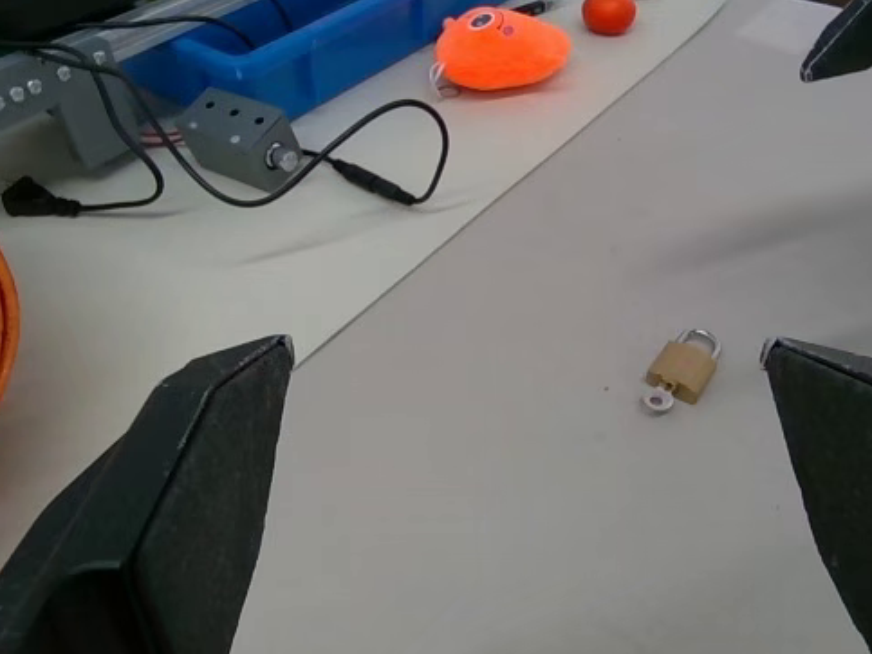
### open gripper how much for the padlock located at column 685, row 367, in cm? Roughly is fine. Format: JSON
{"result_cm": 2}

